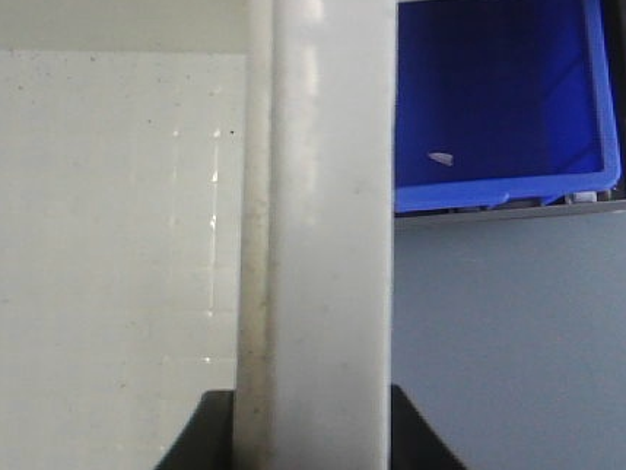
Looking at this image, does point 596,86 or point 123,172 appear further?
point 596,86

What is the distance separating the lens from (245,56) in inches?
12.53

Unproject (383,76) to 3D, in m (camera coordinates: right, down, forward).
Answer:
(0.008, -0.018, 0.082)

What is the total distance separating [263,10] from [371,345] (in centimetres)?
4.0

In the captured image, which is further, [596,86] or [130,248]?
[596,86]

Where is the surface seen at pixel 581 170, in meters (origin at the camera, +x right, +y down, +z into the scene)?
(0.287, -0.069, 0.780)

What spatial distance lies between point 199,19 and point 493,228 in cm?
96.3

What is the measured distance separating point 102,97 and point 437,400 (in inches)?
37.75

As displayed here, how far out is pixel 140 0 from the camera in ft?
0.899

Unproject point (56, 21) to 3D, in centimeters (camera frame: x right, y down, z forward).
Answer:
(-10.2, -8.5, 28.8)

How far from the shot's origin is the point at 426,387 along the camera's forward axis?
3.839 feet

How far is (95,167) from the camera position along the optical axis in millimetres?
309

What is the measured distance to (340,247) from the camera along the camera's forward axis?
3.18 inches

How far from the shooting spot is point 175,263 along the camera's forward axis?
12.08 inches

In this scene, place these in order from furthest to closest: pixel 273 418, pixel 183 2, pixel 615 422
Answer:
pixel 615 422
pixel 183 2
pixel 273 418

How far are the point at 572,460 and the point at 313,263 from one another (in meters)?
1.151

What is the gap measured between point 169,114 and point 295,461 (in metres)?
0.252

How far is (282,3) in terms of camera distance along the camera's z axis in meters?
0.082

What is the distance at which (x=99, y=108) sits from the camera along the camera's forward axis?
312 mm

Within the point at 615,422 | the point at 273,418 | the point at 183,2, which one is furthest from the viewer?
the point at 615,422

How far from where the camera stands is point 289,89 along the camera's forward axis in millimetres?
82

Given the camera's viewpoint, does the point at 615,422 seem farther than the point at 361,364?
Yes
